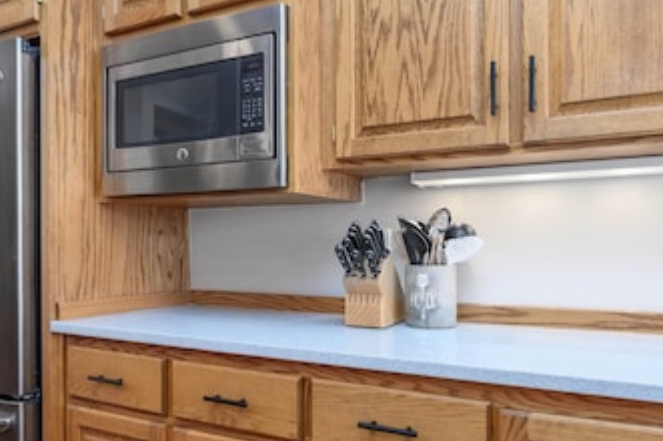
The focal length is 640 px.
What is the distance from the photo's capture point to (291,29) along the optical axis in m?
1.69

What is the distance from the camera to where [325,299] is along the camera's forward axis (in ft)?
6.74

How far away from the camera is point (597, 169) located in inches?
65.7

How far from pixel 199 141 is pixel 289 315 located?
2.02 feet

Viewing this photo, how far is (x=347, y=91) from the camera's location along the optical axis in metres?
1.72

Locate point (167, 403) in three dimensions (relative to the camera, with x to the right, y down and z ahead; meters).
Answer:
(-0.42, 0.47, 1.59)

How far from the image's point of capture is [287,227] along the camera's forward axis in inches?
84.6

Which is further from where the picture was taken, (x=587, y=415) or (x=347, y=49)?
(x=347, y=49)

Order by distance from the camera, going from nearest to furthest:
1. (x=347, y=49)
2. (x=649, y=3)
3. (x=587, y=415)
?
(x=587, y=415)
(x=649, y=3)
(x=347, y=49)

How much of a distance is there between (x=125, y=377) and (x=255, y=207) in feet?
2.54

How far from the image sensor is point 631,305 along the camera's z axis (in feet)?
5.54

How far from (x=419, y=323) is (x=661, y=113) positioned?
2.40 ft

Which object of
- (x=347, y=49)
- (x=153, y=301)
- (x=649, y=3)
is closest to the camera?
(x=649, y=3)

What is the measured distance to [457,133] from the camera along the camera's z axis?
1593 mm

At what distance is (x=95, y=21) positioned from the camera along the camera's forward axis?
78.2 inches

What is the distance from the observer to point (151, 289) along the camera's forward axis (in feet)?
7.12

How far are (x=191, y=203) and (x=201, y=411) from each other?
2.70 ft

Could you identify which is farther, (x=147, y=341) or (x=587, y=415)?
(x=147, y=341)

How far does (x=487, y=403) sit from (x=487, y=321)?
0.62m

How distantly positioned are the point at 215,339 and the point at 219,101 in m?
0.65

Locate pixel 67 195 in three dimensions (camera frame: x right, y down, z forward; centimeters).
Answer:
(-79, -7, 186)

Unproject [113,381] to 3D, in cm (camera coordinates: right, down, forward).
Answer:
(-59, 44, 167)

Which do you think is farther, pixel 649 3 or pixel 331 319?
pixel 331 319
